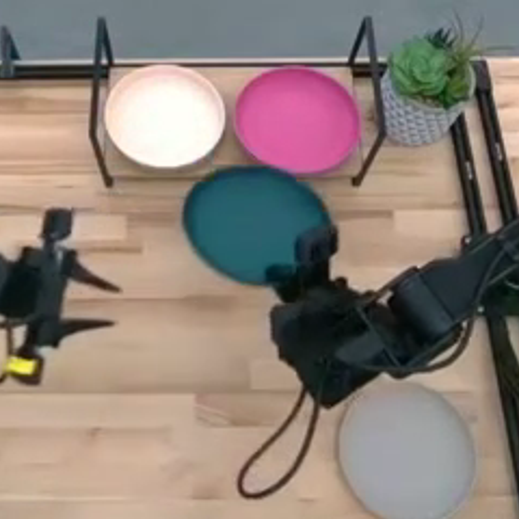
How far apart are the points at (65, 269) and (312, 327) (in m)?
0.271
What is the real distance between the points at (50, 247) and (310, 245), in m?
0.278
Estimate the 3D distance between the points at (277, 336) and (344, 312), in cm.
7.6
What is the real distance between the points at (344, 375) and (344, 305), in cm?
10.6
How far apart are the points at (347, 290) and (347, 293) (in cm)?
0.5
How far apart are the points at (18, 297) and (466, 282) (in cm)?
42.5
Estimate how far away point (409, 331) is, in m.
0.665
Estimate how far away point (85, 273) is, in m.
0.733
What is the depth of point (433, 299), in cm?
65.2
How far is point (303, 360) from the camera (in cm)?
68.5
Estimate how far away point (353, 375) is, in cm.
65.7
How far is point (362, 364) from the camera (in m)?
0.665
